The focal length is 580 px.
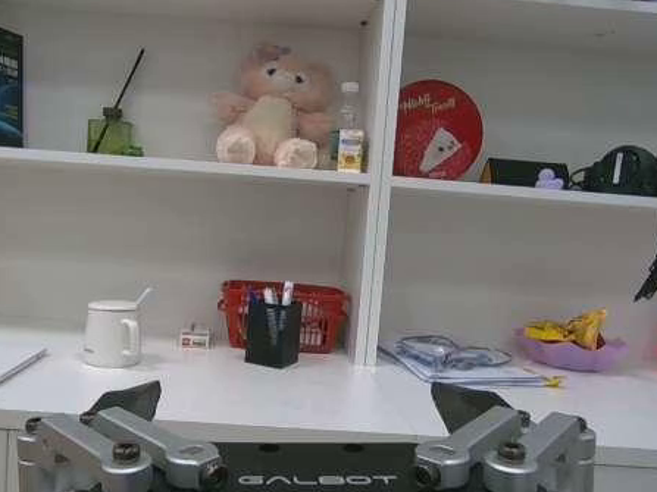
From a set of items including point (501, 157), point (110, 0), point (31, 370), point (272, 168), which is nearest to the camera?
point (31, 370)

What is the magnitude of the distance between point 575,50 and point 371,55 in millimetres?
493

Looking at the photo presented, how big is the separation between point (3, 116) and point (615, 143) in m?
1.304

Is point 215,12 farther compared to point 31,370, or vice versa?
point 215,12

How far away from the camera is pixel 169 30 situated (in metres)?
1.206

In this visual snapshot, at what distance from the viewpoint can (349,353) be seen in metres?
1.116

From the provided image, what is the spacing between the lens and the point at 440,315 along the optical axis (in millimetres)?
1312

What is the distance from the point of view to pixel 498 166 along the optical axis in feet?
3.983

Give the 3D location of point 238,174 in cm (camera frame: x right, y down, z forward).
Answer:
(-16.0, -12.7, 101.0)

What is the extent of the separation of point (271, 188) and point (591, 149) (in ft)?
2.344

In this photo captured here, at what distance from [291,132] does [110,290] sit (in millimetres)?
521

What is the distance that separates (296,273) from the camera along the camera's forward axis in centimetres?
127.1

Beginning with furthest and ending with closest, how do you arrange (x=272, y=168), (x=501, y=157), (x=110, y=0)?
(x=501, y=157) → (x=110, y=0) → (x=272, y=168)

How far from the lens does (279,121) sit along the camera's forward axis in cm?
113.1

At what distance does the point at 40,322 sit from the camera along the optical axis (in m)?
1.162

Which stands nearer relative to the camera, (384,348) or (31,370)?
(31,370)

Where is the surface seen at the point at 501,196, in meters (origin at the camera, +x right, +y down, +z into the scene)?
(0.316, -0.091, 1.100)

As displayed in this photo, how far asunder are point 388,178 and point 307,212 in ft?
0.909

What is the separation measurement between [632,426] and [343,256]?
2.027 ft

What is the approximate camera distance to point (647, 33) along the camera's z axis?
1188 millimetres

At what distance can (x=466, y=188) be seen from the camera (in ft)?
3.454

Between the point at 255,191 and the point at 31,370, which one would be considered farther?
the point at 255,191

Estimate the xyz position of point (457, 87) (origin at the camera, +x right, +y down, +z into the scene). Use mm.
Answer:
(262, -325, 1218)
